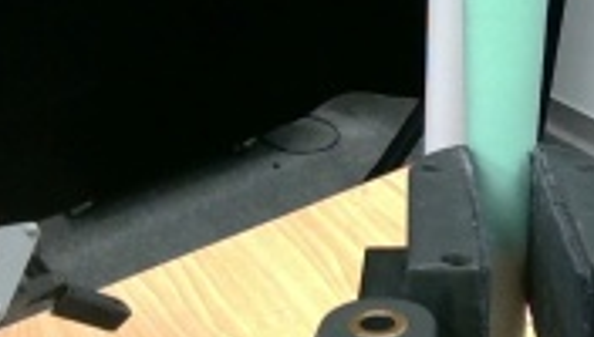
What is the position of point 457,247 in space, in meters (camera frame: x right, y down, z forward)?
(0.017, 0.008, 0.077)

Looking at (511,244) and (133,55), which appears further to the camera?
(133,55)

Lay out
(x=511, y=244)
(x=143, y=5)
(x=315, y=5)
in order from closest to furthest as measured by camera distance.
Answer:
(x=511, y=244) → (x=143, y=5) → (x=315, y=5)

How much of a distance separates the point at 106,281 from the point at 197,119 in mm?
409

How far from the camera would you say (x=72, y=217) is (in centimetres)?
172.9

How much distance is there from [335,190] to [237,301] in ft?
3.835

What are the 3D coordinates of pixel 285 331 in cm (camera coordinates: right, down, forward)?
(-0.6, 11.9, 54.6)

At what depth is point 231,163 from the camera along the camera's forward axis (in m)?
1.870

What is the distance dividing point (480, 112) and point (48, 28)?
1.459 m

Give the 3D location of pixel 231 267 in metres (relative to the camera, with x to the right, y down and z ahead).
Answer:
(-0.050, 0.080, 0.615)

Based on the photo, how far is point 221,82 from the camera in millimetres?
1706

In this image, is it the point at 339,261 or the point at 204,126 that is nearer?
the point at 339,261

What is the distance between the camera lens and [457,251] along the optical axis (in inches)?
2.97

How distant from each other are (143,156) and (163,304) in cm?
113.9

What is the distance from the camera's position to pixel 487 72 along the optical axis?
0.091 metres

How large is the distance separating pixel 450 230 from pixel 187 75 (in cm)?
160.5

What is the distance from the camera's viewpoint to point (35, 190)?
5.232 ft

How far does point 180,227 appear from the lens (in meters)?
1.662

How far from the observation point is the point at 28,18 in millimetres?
1425

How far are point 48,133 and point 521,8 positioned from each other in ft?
5.090

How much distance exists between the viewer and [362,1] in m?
1.805

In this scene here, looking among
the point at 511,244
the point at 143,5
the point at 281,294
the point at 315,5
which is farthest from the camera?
the point at 315,5

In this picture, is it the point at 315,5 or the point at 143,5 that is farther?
the point at 315,5
